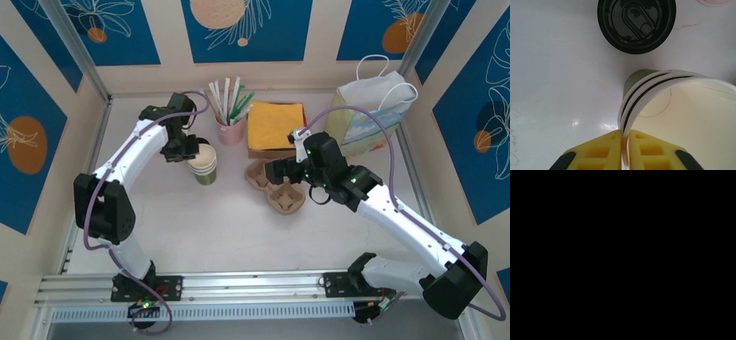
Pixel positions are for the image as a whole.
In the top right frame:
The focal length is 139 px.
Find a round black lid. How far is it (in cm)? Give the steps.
Position in the image: (636, 21)
Edges: (599, 27), (672, 27)
Size in the image = 672 − 599 = 73 px
Real size ≈ 8.7 cm
Distance = focal length × real size ÷ size in the image = 139 × 8.7 ÷ 73 = 16.6 cm
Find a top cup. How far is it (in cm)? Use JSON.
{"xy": [686, 106], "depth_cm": 13.7}
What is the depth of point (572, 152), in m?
0.063
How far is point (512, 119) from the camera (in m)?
0.224
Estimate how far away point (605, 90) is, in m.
0.222
